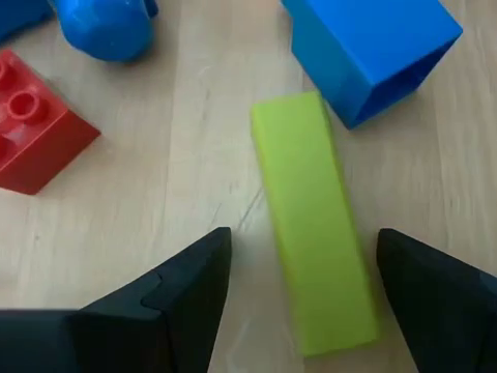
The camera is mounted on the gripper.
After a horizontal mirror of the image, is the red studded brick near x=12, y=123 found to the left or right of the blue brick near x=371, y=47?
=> Right.
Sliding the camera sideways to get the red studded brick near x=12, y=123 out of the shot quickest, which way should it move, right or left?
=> Right.
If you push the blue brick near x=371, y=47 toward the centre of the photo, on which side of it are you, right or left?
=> Right.
